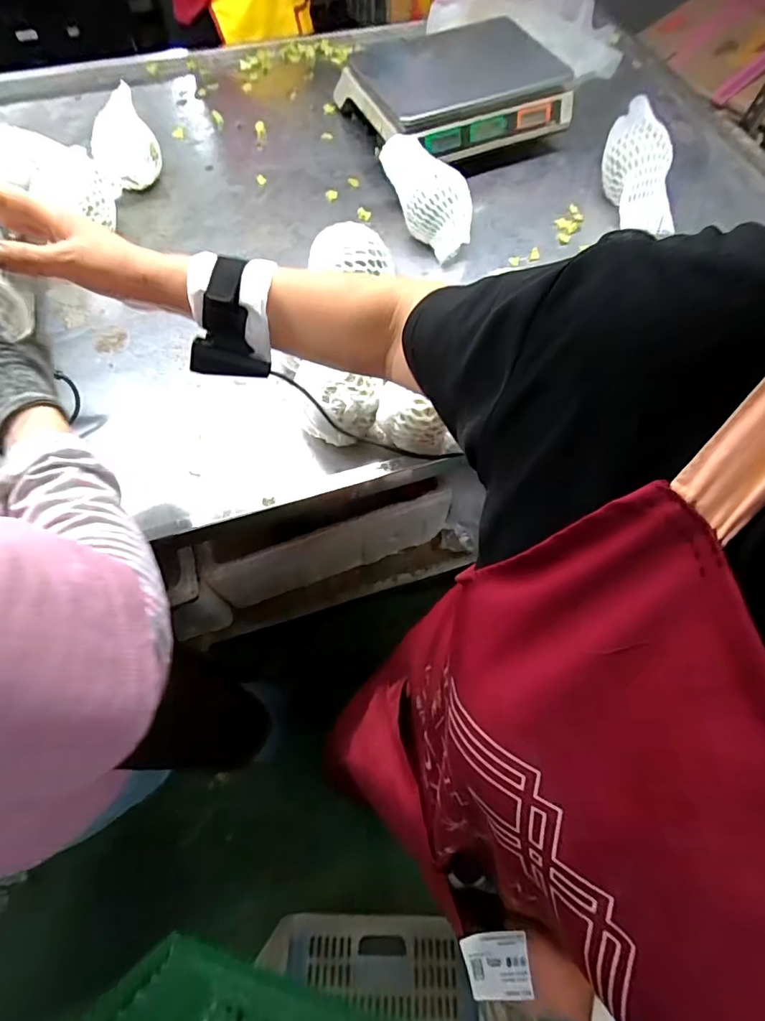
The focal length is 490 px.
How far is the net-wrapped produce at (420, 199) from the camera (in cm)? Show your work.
Edges: (395, 134), (449, 262)
Actual size ~ 21.6 cm
Size in pixels = sqrt((449 - 395)**2 + (262 - 134)**2) = 139 px
Depth = focal length * actual size / size in pixels = 490 * 21.6 / 139 = 76.1 cm
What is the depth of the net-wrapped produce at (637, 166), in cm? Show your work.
Edges: (638, 94), (640, 230)
Actual size ~ 22.5 cm
Size in pixels = sqrt((640 - 638)**2 + (230 - 94)**2) = 136 px
Depth = focal length * actual size / size in pixels = 490 * 22.5 / 136 = 81.1 cm
